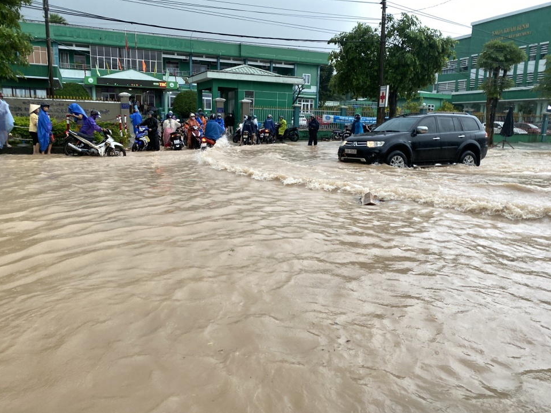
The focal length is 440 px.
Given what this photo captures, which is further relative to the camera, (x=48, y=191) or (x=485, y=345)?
(x=48, y=191)

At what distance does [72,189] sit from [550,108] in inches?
1260

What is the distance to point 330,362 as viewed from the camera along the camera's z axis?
2596 millimetres

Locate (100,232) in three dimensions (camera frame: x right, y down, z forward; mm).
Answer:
(-2026, 301, 5131)

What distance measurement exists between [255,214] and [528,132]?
30.1 m

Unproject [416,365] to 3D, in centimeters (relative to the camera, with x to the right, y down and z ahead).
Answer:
(83, 93, 260)

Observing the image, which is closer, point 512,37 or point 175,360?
point 175,360

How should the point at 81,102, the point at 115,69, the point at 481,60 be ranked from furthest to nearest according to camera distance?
the point at 115,69 > the point at 481,60 > the point at 81,102

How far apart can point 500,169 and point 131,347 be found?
1272 cm

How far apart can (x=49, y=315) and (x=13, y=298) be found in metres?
0.50

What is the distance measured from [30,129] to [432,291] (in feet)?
44.6

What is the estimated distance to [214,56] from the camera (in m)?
47.1

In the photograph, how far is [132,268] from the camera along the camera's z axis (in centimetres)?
400

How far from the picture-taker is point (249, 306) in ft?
10.8

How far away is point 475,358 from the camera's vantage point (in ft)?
8.80

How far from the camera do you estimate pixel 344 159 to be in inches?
500

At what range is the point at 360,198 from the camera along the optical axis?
25.1 ft

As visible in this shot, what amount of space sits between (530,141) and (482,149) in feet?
69.2

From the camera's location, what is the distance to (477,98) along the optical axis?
1872 inches

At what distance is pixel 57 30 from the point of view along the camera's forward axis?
1577 inches

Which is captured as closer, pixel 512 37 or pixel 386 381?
pixel 386 381

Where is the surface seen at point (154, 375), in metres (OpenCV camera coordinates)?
(-0.66, 0.92, 2.41)

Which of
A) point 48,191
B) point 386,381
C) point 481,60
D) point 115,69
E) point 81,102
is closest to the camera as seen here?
point 386,381
